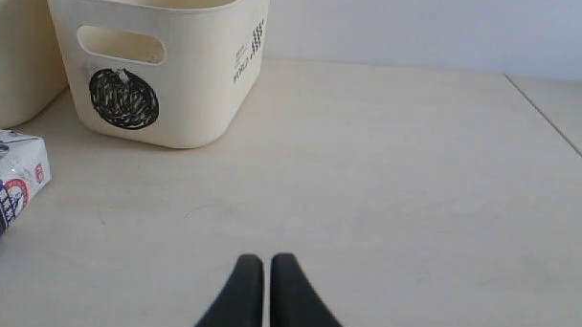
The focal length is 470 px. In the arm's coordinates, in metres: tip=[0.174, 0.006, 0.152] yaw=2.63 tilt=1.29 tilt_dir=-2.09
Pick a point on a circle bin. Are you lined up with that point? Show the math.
Circle bin: pixel (162, 28)
Going straight down, the gripper lands: below the picture
Offset right in the picture ≈ -0.086 m
Offset up in the picture ≈ 0.289 m
Picture right, in the arm's axes = (cos(yaw), sin(yaw)) = (cos(2.63), sin(2.63)) = (-0.872, 0.490)
Picture up, in the arm's axes = (-sin(yaw), cos(yaw)) = (-0.490, -0.872)
Move = offset right · picture right + offset up · picture up = -0.086 · (-0.872, 0.490) + 0.289 · (-0.490, -0.872) = (-0.067, -0.294) m
New position = tip + move = (0.174, 0.006) + (-0.067, -0.294) = (0.107, -0.288) m
Length of the move = √((-0.067)² + (-0.294)²) = 0.302 m
Lined up (within 0.02 m)? 0.302 ≥ 0.02, so no
